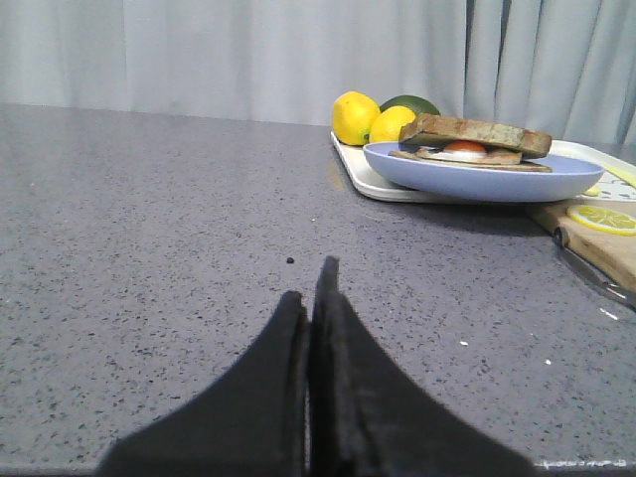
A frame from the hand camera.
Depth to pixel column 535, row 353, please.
26.7 cm

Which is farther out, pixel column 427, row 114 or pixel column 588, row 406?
pixel column 427, row 114

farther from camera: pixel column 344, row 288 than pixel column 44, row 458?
yes

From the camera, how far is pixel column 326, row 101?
77.6 cm

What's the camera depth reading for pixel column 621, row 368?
26.2 cm

